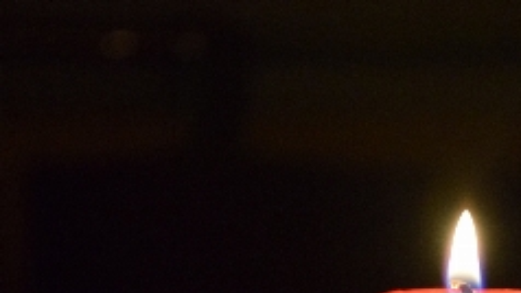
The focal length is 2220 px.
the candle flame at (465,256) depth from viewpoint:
20.8 inches
